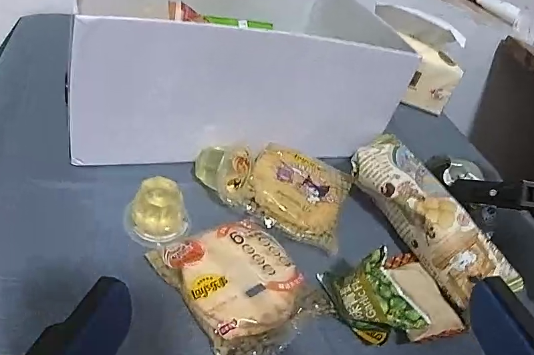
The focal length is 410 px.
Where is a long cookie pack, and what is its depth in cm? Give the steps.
Location: (434, 217)
Edge pixels: (408, 245), (458, 203)
Span in pixels = √((458 - 408)² + (245 - 203)²) = 65 px
Real span ≈ 5.1 cm
Depth = focal length × real span / span in pixels = 410 × 5.1 / 65 = 32.2 cm
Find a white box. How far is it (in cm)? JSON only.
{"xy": [237, 92], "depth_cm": 28.6}
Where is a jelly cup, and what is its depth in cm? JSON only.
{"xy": [156, 217], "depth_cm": 24.6}
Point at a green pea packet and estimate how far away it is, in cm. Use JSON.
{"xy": [377, 295], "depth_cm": 23.1}
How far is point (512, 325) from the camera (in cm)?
8.4
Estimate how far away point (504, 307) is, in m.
0.090
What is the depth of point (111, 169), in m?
0.280
